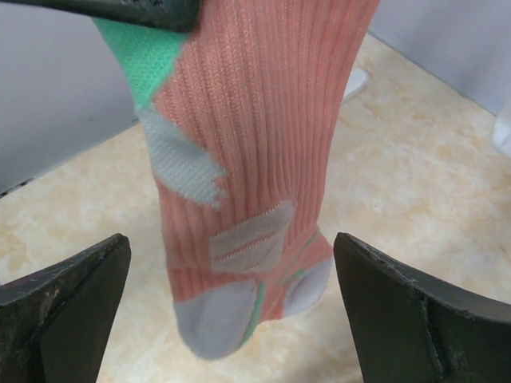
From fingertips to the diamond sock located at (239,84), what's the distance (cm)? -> 8.2
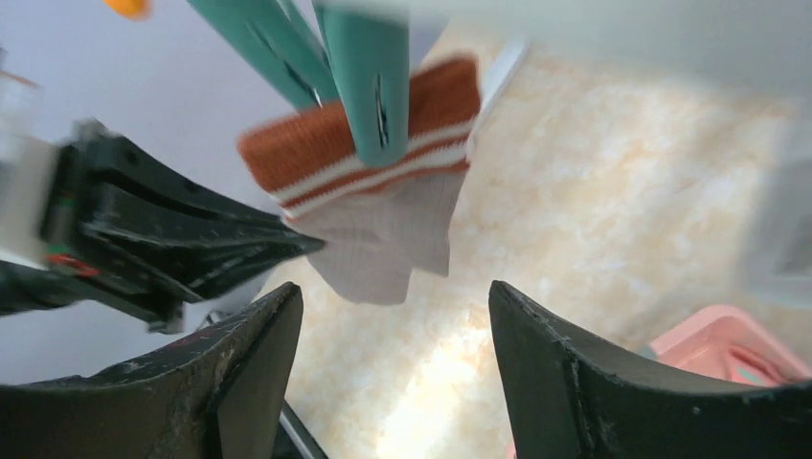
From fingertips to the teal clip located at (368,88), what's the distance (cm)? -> 7.8
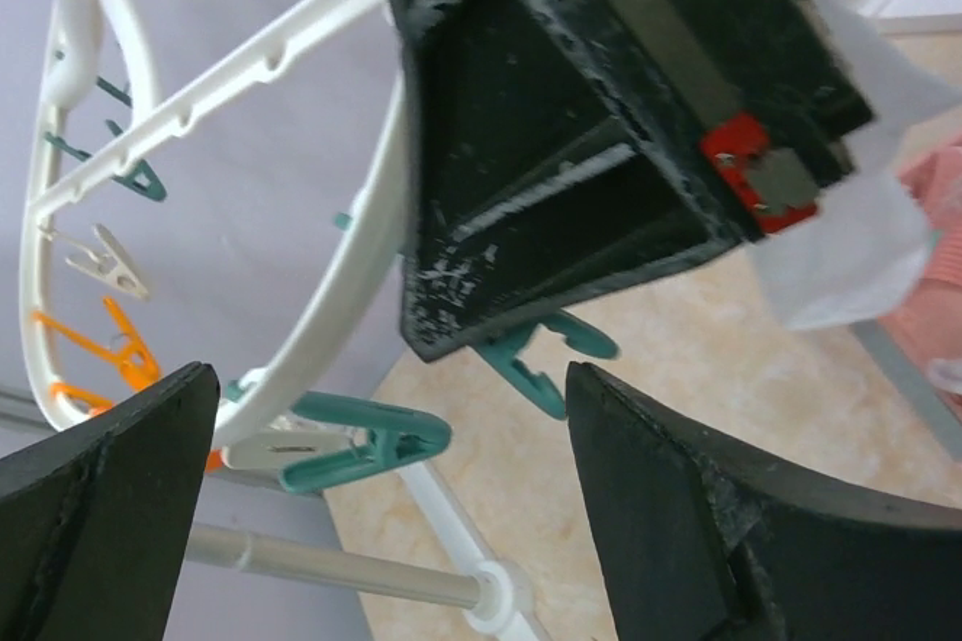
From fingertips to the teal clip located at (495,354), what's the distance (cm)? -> 2.7
